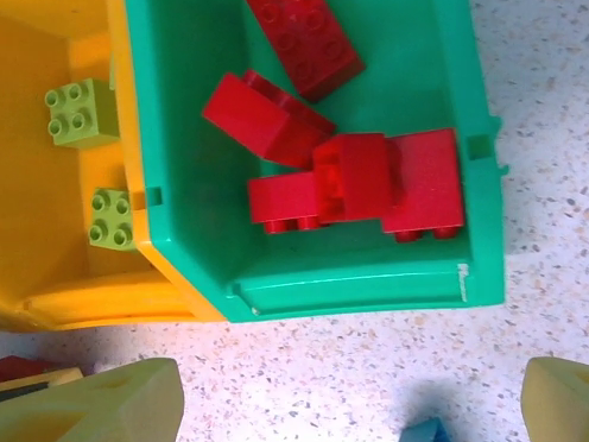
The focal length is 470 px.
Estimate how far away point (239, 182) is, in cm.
20.9
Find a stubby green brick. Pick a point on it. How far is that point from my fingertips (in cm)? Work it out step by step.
Where the fingertips would meet: pixel (350, 380), depth ≈ 9.3 cm
Stubby green brick: pixel (82, 107), depth ≈ 25.3 cm
Ahead = object depth - fingertip depth = 25.3 - 9.3 = 16.0 cm
Right of the fingertips ≈ -14.5 cm
Down from the fingertips ≈ -9.0 cm
Straight-line distance = sqrt(ahead^2 + right^2 + down^2) = sqrt(16.0^2 + (-14.5)^2 + (-9.0)^2) = 23.4 cm
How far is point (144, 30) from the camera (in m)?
0.168
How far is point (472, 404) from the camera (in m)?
0.212
